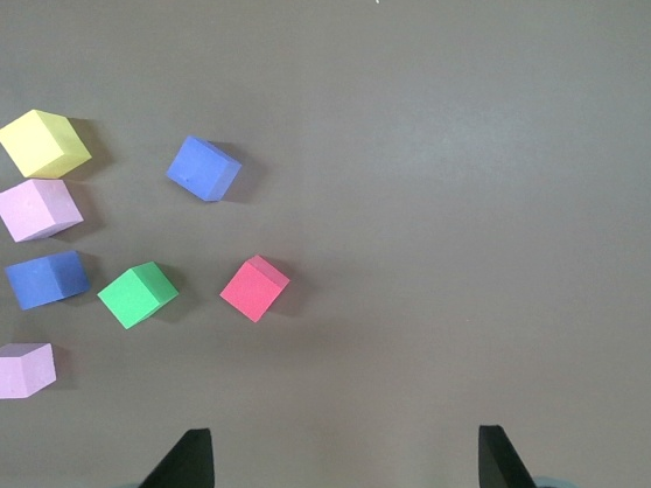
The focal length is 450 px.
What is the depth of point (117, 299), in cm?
59.4
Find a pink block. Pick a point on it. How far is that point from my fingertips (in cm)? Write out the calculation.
Where the fingertips would meet: pixel (346, 434), depth ≈ 16.4 cm
Pink block: pixel (258, 283), depth ≈ 59.1 cm
Forward = object depth − fingertip depth = 59.1 − 16.4 = 42.7 cm
Right of the fingertips ≈ -14.3 cm
Down from the fingertips ≈ -4.3 cm
Straight-line distance = √(forward² + right² + down²) = √(42.7² + (-14.3)² + (-4.3)²) = 45.2 cm
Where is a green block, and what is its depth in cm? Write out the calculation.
Location: (144, 288)
Edges: (113, 313), (162, 274)
Size in pixels = √((162 − 113)² + (313 − 274)²) = 63 px
Actual size ≈ 8.0 cm
Distance from the camera = focal length × actual size / size in pixels = 450 × 8.0 / 63 = 57.1 cm
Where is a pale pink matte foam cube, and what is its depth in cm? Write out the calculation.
Location: (27, 364)
Edges: (28, 343), (28, 396)
Size in pixels = 396 − 343 = 53 px
Actual size ≈ 7.6 cm
Distance from the camera = focal length × actual size / size in pixels = 450 × 7.6 / 53 = 64.5 cm
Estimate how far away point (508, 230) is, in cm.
64.0
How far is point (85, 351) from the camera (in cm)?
67.1
